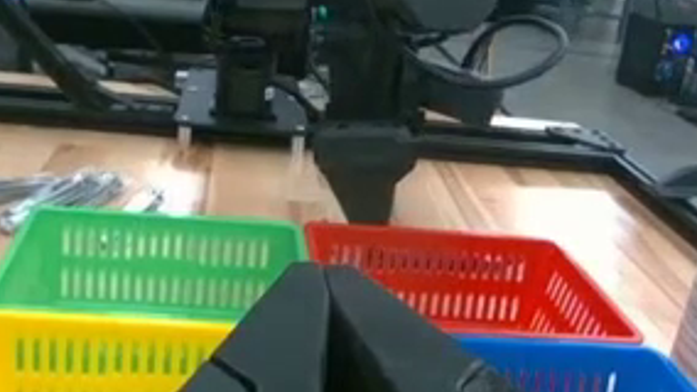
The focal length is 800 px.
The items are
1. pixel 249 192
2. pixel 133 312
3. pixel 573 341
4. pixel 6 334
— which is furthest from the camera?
pixel 249 192

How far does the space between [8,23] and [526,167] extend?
0.515 metres

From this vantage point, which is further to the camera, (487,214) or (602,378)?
(487,214)

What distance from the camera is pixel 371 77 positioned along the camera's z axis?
50.7 centimetres

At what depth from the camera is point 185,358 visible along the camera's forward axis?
1.126ft

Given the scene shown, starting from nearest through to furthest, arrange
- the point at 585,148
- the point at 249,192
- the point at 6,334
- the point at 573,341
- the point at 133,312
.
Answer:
the point at 6,334 → the point at 573,341 → the point at 133,312 → the point at 249,192 → the point at 585,148

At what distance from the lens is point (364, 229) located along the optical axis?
18.26 inches

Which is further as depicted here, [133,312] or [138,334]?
[133,312]

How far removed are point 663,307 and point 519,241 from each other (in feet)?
0.474

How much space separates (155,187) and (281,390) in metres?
0.579

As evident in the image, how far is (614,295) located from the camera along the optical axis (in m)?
0.570

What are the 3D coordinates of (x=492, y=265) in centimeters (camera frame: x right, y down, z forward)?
(8.3, 4.1, 48.3)

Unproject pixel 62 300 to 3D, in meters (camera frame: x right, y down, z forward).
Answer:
(-0.161, 0.059, 0.435)

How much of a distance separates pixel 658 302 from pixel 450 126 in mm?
332

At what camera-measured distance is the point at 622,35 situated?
4.695m

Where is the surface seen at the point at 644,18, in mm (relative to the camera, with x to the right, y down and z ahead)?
(1614, -986, 4536)

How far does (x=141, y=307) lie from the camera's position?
446 mm

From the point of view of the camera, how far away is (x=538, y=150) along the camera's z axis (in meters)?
0.812

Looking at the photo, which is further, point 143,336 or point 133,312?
point 133,312

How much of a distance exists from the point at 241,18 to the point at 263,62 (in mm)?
58

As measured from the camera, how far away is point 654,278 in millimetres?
605

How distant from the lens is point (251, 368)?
7.3cm

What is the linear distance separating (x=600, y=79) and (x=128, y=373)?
4.985m
